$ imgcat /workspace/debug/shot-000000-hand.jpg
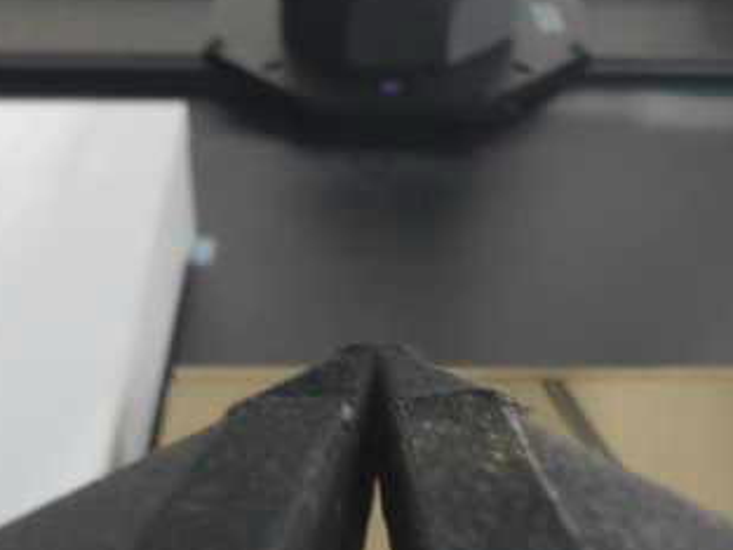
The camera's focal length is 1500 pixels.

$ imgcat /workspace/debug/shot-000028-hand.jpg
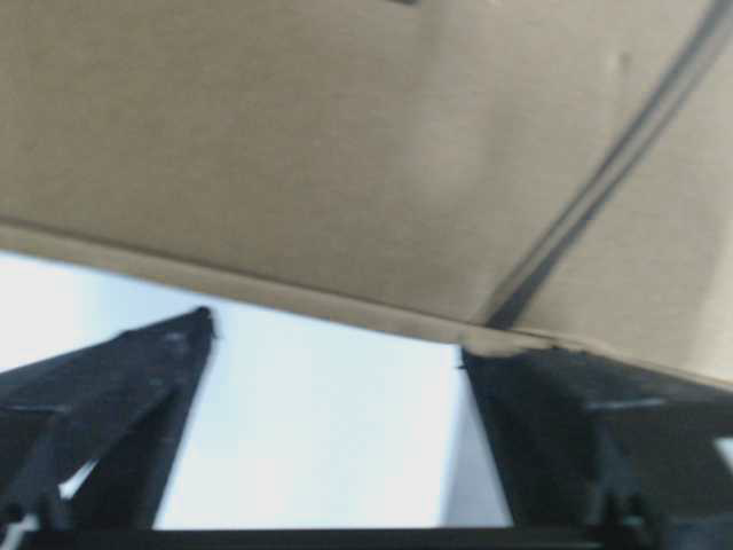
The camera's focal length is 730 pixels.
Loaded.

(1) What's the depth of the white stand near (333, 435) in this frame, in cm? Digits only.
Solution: 27.9
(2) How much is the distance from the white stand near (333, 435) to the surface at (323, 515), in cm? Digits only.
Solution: 3.2
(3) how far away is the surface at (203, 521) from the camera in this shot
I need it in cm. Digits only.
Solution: 28.9
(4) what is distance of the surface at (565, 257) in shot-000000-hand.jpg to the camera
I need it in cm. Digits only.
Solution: 65.2
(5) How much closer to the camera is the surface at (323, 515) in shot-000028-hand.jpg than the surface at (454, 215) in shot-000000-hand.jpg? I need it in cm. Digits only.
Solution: 39.5
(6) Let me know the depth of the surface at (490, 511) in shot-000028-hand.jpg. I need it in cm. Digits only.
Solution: 27.8
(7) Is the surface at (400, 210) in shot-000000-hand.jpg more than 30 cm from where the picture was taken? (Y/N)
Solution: Y
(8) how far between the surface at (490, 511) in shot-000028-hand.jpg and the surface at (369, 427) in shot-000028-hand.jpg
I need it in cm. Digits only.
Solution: 5.7
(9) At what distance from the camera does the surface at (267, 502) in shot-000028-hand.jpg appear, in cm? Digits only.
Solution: 28.5
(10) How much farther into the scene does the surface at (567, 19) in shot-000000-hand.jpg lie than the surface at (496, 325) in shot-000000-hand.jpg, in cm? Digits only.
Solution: 17.4
